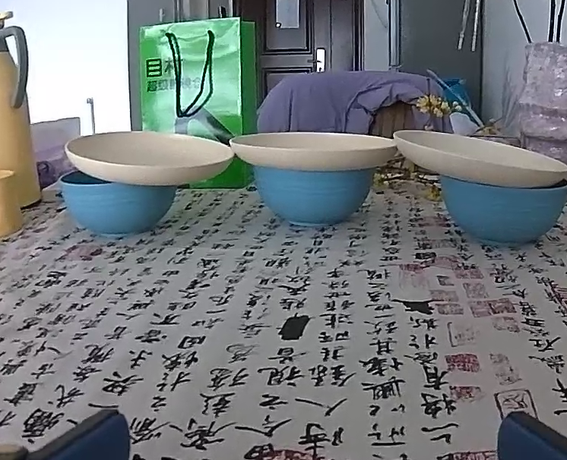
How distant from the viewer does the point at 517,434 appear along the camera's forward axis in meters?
0.111

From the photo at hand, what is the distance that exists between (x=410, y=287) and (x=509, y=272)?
10.6 cm

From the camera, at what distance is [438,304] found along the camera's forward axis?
17.17 inches

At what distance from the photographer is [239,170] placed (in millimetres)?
881

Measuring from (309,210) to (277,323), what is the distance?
0.236 meters

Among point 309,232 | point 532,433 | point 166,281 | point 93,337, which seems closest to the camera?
point 532,433

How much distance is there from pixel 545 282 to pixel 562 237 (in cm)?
17.0

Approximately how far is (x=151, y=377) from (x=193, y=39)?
642 mm

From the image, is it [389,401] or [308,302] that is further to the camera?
[308,302]

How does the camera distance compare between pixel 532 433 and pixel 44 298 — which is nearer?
pixel 532 433

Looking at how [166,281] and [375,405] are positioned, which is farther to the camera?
[166,281]

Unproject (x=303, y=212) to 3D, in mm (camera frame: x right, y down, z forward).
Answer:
(22, -19, 628)

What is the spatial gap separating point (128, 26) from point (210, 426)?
3.074 meters

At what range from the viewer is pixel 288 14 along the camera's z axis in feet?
16.183

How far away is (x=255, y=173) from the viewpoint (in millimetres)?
636

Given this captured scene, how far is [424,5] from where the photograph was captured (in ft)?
10.247

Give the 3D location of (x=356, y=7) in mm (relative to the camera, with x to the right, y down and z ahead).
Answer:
(635, -2019, 4814)

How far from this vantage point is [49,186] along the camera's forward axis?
2.893 ft

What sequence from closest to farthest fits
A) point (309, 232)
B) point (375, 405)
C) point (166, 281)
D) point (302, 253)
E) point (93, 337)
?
point (375, 405)
point (93, 337)
point (166, 281)
point (302, 253)
point (309, 232)

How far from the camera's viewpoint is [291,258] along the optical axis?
553 mm

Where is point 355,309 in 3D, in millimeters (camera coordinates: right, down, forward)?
(55, 61, 428)

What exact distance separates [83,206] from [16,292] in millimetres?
154

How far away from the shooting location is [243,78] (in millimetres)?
864
